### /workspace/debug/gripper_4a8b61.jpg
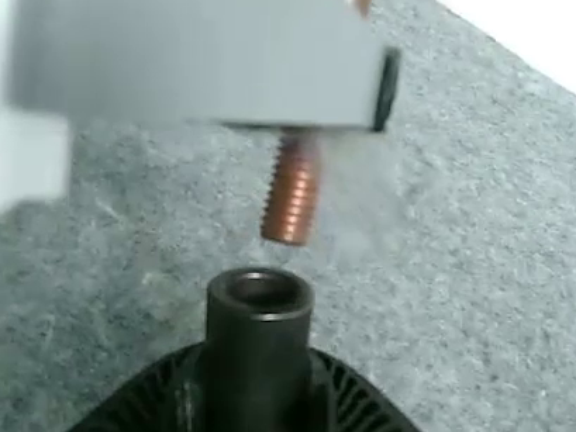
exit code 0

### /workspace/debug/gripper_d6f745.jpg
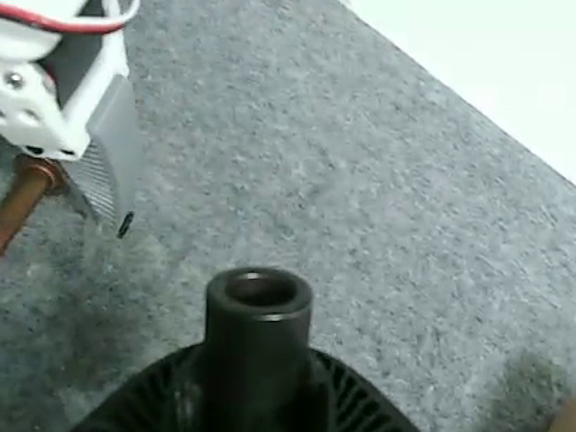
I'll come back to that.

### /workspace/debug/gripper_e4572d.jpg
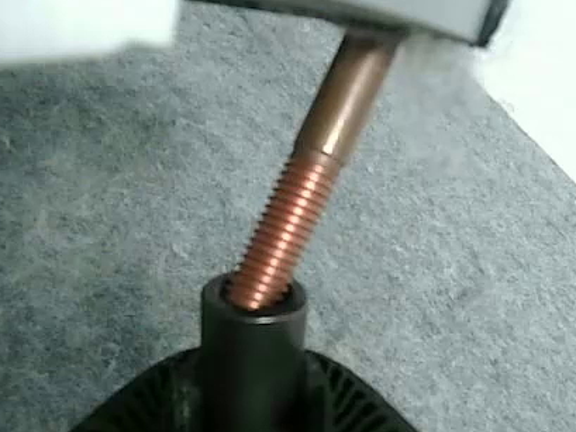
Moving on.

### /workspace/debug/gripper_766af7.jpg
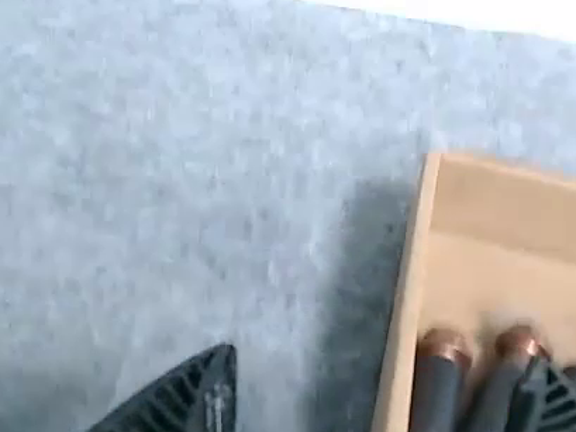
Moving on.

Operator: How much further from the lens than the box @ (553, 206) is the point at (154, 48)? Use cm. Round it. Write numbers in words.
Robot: ten centimetres
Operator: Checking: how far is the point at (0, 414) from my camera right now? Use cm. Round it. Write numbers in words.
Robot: twenty centimetres
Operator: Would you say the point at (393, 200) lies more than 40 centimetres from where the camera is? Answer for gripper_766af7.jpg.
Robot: nope
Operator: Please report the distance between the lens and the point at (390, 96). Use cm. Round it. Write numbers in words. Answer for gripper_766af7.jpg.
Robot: thirty-five centimetres
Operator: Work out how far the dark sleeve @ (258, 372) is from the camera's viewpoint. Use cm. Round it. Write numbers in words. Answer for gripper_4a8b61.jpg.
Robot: eleven centimetres
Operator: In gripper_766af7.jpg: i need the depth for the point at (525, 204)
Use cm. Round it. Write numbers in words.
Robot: twenty-six centimetres
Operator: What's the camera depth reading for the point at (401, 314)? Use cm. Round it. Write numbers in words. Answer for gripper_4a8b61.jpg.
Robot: twenty-five centimetres
